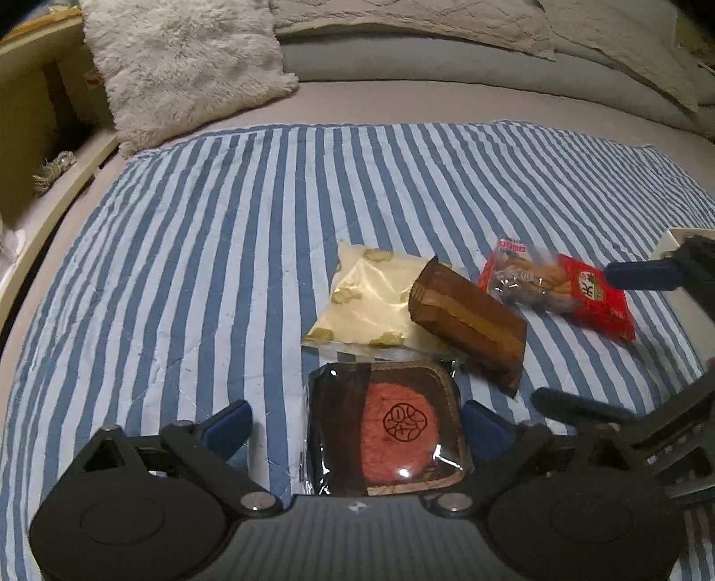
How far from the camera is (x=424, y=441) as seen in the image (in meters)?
0.140

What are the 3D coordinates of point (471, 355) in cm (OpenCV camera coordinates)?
(6.4, 1.7, 17.7)

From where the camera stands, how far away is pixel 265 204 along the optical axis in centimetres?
28.6

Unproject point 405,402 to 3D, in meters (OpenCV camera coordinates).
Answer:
(0.023, 0.036, 0.153)

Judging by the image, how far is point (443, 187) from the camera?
304mm

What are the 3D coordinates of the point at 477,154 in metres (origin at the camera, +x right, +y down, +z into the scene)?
(0.144, -0.202, 0.340)

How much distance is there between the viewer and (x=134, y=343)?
0.185 meters

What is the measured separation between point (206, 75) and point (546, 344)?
0.581m

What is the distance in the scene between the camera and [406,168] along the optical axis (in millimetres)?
322

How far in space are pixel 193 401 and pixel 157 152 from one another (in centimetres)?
36.6

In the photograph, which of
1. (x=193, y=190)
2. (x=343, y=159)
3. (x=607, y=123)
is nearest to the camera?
(x=193, y=190)

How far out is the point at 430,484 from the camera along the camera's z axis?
127 mm

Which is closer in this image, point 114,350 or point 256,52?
point 114,350

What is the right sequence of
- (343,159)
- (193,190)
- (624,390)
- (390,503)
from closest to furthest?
(390,503), (624,390), (193,190), (343,159)

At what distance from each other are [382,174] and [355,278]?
0.562 feet

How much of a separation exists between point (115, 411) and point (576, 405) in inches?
10.29

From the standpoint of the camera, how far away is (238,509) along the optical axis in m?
0.058

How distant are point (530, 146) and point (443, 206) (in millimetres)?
213

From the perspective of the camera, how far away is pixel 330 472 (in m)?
0.130

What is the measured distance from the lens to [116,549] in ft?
0.121

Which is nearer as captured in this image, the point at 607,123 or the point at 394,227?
the point at 394,227

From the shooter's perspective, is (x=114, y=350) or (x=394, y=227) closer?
(x=114, y=350)

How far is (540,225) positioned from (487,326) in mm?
166
